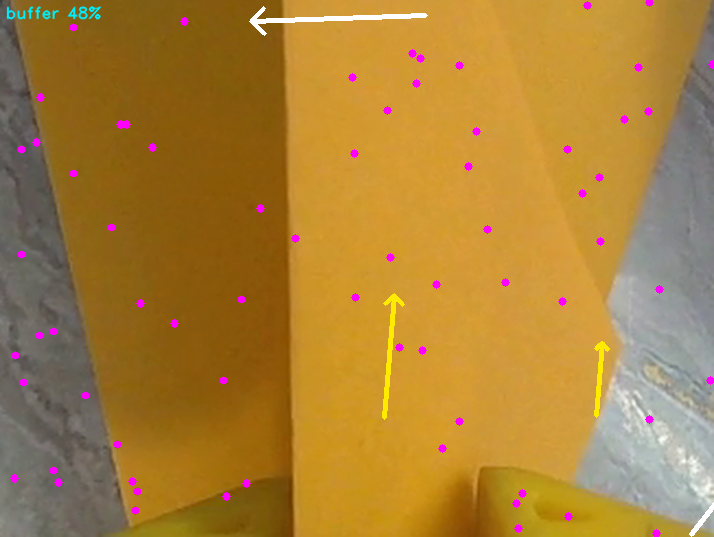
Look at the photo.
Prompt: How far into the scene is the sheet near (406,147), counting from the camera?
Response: 76 mm

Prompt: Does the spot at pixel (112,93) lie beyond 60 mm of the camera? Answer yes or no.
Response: yes

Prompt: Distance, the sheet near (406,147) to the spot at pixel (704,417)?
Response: 79 mm

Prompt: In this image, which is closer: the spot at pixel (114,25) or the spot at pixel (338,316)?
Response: the spot at pixel (338,316)

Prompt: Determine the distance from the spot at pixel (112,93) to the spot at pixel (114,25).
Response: 10 mm

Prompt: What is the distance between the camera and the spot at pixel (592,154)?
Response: 113 mm

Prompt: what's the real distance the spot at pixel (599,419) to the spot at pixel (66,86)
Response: 87 mm

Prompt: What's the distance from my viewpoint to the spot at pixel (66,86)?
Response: 113 mm

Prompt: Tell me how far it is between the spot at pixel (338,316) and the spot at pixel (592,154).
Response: 56 mm

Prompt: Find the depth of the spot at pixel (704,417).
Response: 129 mm

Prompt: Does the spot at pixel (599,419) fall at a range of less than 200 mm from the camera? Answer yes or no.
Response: yes

